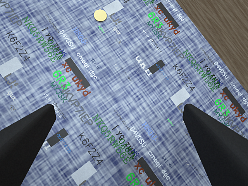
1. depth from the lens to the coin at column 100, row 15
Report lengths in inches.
12.3 inches.
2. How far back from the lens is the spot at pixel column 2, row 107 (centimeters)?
26.7 centimeters.
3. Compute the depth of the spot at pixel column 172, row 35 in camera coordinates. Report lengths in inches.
13.0 inches.
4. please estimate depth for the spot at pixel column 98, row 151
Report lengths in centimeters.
27.6 centimeters.
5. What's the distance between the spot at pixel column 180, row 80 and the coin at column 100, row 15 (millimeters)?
194 millimeters.
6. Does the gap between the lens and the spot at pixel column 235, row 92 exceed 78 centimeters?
No.
